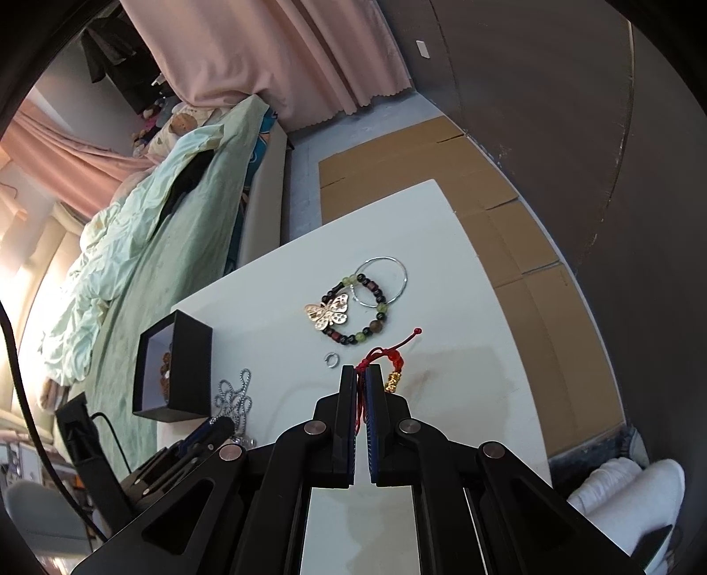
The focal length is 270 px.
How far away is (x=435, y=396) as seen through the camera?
7.04 inches

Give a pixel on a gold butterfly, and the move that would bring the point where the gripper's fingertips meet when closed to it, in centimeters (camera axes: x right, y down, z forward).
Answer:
(329, 312), offset (-2.5, -2.9, 11.2)

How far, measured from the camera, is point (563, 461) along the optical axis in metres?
0.388

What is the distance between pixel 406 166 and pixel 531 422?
3.372ft

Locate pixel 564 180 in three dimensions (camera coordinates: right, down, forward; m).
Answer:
(0.464, -0.277, 0.431)

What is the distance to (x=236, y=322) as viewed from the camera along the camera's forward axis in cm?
29.7

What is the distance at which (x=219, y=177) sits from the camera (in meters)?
0.639

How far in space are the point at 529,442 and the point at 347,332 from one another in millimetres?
167

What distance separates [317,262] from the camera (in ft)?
0.923

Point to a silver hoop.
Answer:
(382,281)

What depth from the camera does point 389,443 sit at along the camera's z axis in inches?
2.87

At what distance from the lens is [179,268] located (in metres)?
0.455

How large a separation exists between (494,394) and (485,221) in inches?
27.30

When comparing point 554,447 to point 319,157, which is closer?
point 554,447

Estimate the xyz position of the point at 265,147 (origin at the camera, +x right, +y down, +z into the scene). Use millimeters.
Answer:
(-394, -671, 980)

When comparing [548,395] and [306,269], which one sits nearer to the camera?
[306,269]

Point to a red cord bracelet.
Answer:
(382, 354)

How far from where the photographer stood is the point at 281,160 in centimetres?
114.5

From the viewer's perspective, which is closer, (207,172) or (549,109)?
(549,109)

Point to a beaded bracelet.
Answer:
(363, 310)

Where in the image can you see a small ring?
(330, 358)

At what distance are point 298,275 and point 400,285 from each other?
116 millimetres
